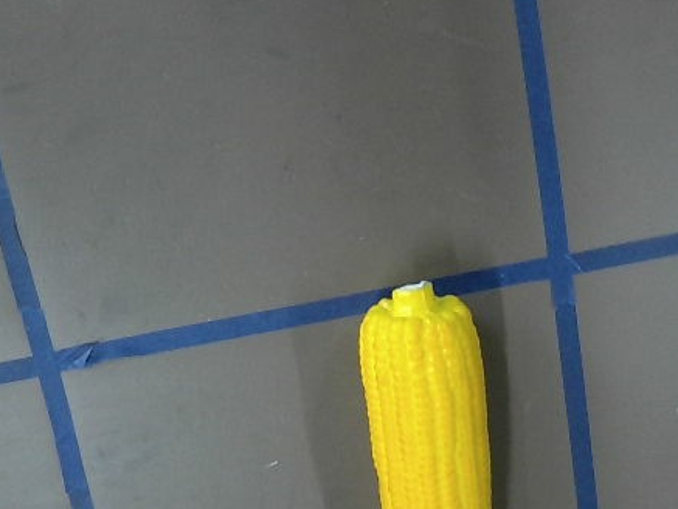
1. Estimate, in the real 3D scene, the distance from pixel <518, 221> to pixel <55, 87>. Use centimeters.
20.8 cm
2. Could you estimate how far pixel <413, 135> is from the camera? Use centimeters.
31.5 cm
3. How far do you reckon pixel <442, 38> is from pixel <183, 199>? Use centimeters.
13.0 cm
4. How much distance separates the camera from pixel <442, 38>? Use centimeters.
30.9 cm
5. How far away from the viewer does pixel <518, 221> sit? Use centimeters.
32.4 cm
